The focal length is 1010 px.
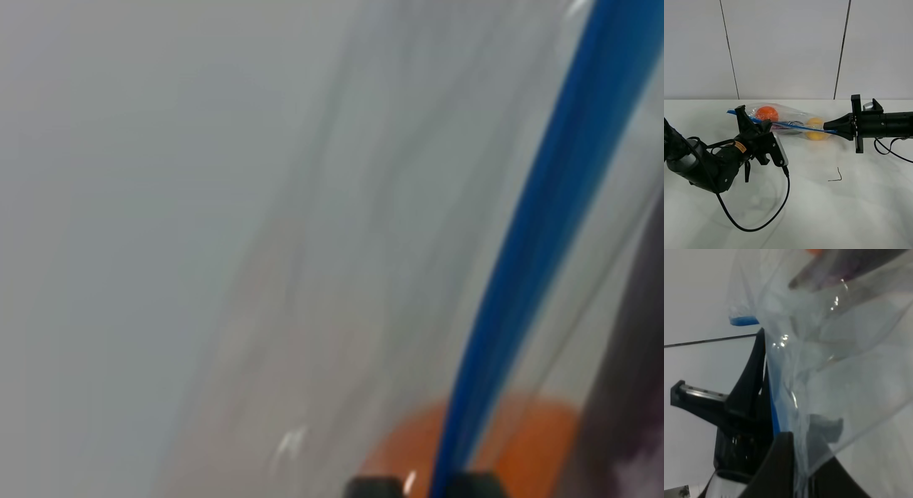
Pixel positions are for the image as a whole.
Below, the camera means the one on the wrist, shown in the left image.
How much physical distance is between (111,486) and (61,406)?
1.38 inches

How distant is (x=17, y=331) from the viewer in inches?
15.17

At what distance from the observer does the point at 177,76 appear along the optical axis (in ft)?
1.260

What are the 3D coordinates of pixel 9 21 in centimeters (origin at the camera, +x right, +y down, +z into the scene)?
(-11.8, -8.3, 39.2)

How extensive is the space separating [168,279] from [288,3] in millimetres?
110

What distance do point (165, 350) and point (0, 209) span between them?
0.079 m

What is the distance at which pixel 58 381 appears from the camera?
0.384 metres

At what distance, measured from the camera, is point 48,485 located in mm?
380

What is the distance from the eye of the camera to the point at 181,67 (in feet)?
1.260

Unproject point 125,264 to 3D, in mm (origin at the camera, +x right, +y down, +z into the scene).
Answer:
(-76, 6, 384)

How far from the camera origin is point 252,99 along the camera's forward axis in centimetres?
38.3

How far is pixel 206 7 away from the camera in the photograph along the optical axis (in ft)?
1.261

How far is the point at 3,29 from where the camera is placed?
39.2cm

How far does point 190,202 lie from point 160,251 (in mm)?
21

